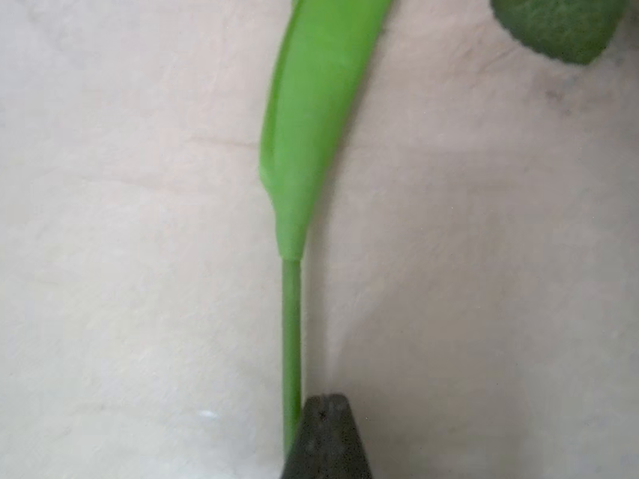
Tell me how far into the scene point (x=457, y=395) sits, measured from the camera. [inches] 4.0 in, roughly.
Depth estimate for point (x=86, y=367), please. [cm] I'd say 12.4 cm.
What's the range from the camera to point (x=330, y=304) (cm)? The camera is 10.8 cm from point (x=330, y=304).
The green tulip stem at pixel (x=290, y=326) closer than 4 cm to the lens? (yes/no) No.
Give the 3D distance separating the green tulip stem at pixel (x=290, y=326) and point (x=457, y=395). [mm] My estimate is 43 mm.
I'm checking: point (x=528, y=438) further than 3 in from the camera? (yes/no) Yes.
